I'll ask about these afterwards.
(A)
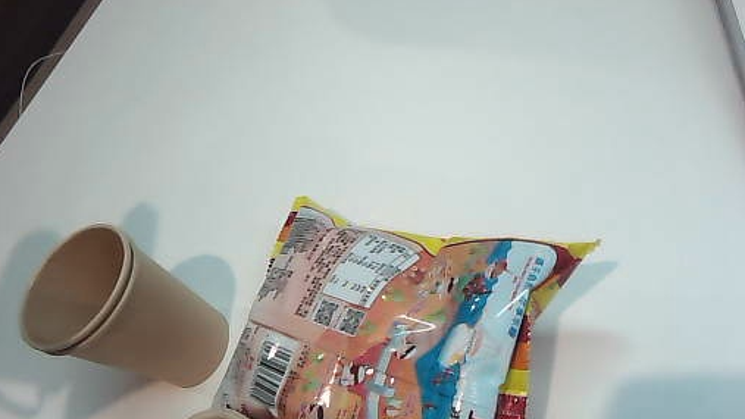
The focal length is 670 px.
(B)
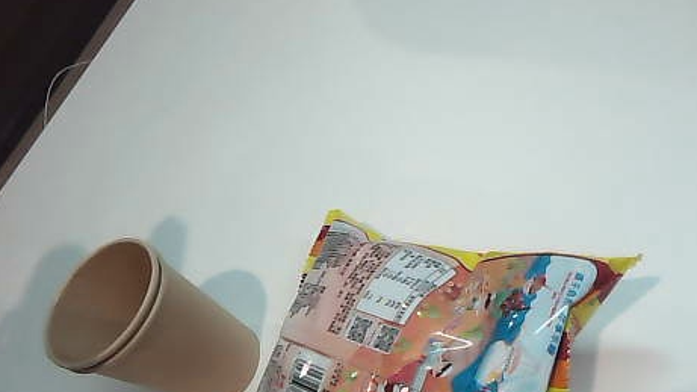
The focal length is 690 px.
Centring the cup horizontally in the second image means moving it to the right.
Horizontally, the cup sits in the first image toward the left.
